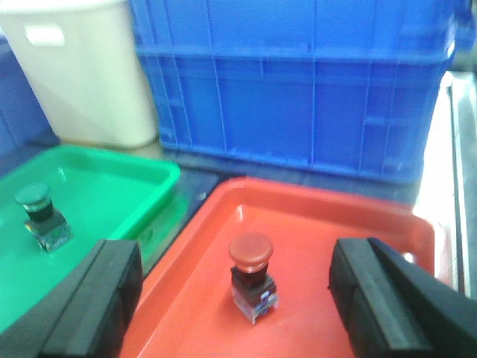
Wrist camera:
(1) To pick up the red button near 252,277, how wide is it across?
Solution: roughly 3.5 cm
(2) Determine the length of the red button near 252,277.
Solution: roughly 7.8 cm
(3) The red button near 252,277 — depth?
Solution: roughly 31.4 cm
